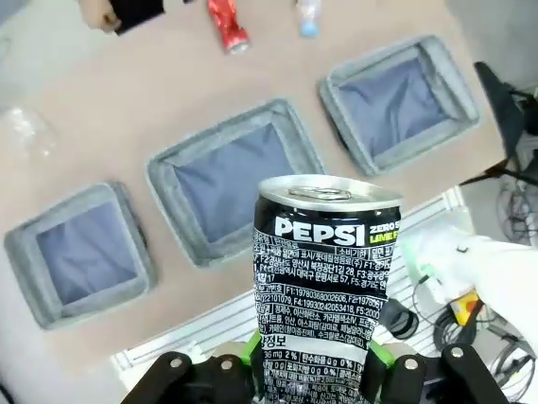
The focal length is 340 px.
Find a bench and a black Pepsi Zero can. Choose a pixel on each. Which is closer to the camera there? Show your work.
Bench: pixel (125, 113), depth ~ 59.8 cm
Black Pepsi Zero can: pixel (322, 284), depth ~ 10.3 cm
Comparison: 10.3 < 59.8
Answer: black Pepsi Zero can
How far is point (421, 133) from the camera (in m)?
0.681
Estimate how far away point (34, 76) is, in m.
1.270
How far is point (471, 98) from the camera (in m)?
0.606
